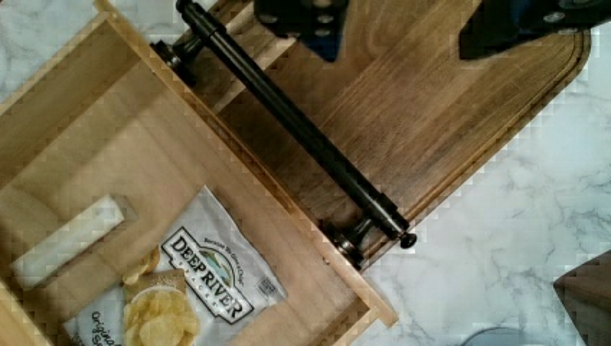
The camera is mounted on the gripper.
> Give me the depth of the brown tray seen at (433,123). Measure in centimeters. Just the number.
44.9
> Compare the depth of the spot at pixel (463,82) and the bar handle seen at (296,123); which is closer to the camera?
bar handle seen at (296,123)
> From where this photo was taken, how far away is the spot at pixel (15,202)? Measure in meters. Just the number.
0.459
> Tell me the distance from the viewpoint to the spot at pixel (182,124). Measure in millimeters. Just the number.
456
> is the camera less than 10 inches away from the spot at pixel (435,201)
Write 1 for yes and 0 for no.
0
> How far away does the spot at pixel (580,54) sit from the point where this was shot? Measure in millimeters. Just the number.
444
